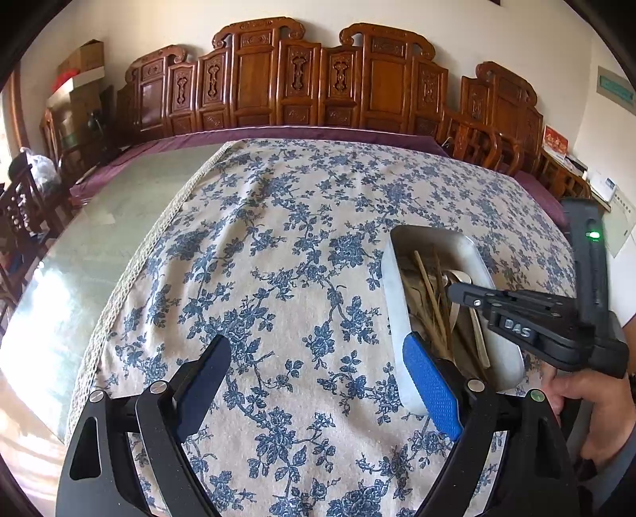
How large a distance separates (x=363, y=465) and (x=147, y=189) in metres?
0.644

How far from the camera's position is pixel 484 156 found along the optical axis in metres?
0.740

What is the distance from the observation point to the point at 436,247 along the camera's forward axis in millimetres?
301

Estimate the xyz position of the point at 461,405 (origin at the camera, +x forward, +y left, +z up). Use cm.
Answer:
(6.1, -4.7, -4.4)

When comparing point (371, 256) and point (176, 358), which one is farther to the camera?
point (371, 256)

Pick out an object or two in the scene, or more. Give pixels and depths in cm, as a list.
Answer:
- floral tablecloth [278,239]: 33.9 cm
- metal tray [392,286]: 25.1 cm

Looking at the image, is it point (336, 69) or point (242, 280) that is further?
point (336, 69)

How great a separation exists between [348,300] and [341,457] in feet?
0.552

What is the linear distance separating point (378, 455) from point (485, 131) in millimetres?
1050

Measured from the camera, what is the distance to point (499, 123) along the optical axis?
0.973 m

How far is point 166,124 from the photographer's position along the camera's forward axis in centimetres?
110.6

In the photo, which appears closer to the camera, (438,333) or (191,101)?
(438,333)

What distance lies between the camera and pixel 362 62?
912 mm

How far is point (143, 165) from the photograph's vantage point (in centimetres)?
56.7

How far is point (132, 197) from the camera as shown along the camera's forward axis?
43.4 cm

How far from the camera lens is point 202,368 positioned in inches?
3.29

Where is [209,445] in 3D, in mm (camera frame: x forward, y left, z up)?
(160, 96, -154)

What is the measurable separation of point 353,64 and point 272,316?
1.326 meters
